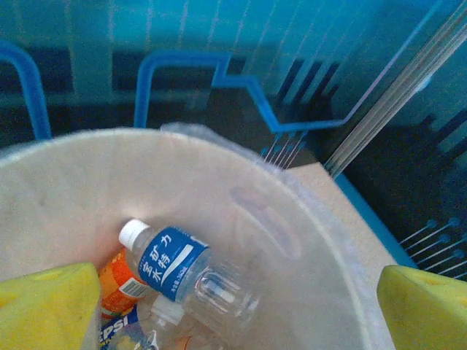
To get the round white plastic-lined bin at x=321, y=241 centred in the shot as soon as possible, should the camera turn right or left?
1. right
2. left
1
Would someone who claims the round white plastic-lined bin at x=321, y=241 lies left of the image centre be mistaken?
1. no
2. yes
2
